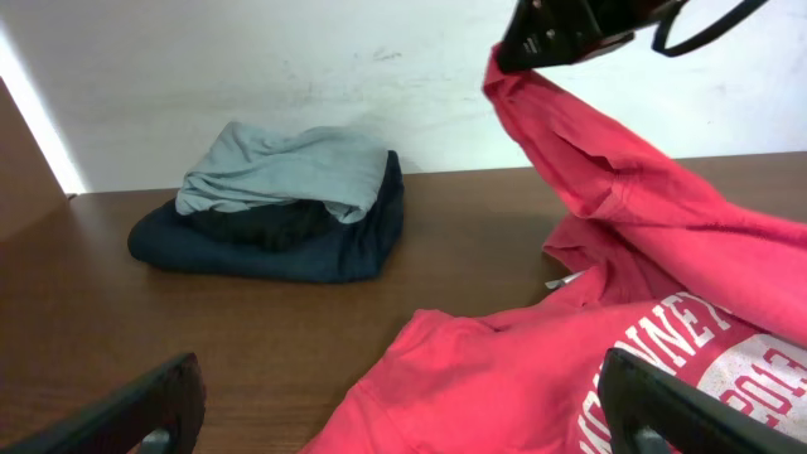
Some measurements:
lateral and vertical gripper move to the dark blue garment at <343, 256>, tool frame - Left: 58 mm, then down: 128 mm
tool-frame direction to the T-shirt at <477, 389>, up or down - Down
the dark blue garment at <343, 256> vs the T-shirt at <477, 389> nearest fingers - The T-shirt
